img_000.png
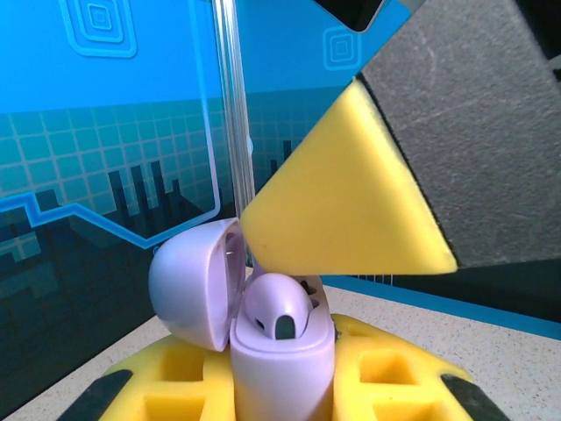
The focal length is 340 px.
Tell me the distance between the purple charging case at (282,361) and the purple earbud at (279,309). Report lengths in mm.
9 mm.

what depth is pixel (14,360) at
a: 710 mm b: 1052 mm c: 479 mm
c

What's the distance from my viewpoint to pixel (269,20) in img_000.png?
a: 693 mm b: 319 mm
a

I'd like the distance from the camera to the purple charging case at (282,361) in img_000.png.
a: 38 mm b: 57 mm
b

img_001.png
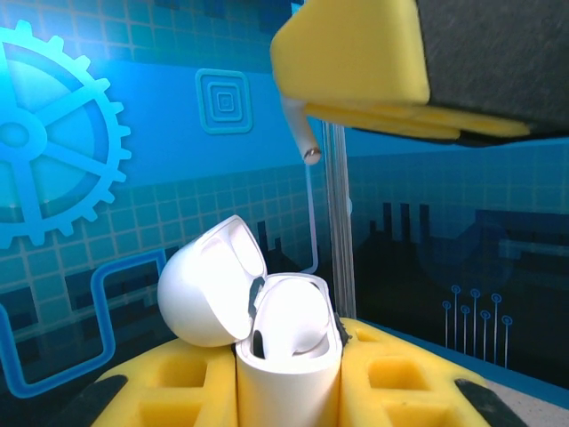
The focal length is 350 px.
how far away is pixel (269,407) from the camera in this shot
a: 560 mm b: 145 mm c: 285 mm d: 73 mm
d

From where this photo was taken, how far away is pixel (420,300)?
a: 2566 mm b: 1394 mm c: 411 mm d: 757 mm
d

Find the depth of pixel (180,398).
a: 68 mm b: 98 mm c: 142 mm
a

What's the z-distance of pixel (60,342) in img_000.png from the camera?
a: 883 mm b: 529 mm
b

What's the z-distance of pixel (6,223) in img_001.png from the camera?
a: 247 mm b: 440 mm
b

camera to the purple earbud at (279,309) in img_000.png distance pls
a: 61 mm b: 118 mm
a

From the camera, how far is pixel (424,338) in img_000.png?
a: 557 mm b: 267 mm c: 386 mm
a

